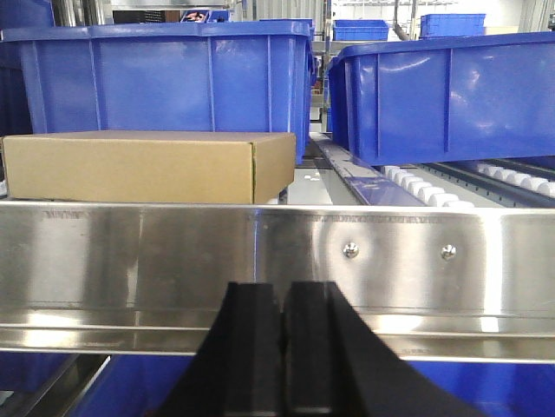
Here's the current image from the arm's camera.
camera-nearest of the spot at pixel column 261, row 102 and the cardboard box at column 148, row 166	The cardboard box at column 148, row 166.
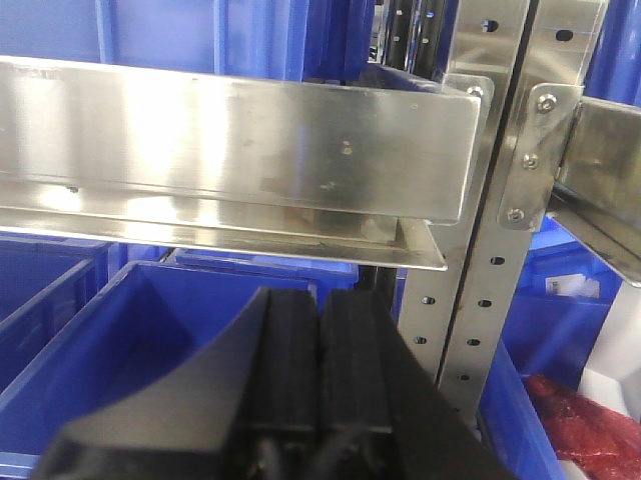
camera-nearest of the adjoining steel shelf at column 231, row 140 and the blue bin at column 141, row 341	The adjoining steel shelf.
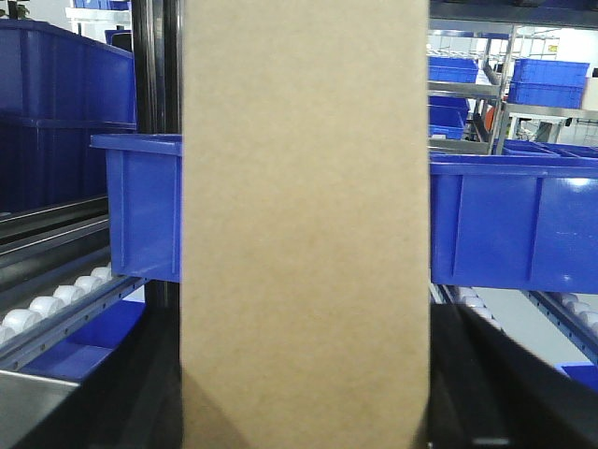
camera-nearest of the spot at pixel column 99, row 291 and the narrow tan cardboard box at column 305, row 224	The narrow tan cardboard box at column 305, row 224.
